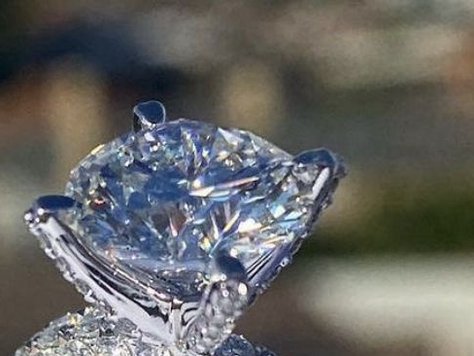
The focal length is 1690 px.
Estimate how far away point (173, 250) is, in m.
0.07
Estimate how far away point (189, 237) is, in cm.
7.5
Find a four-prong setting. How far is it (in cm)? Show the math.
Location: (184, 224)
Edges: (47, 253), (332, 189)
Span in the image = sqrt((332 - 47)^2 + (253 - 189)^2) = 292 px
Actual span ≈ 1.3 cm
Depth = focal length * actual span / span in the image = 1690 * 1.3 / 292 = 7.5 cm
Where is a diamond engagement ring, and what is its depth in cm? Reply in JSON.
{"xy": [175, 331], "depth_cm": 7.6}
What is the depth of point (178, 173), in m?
0.08
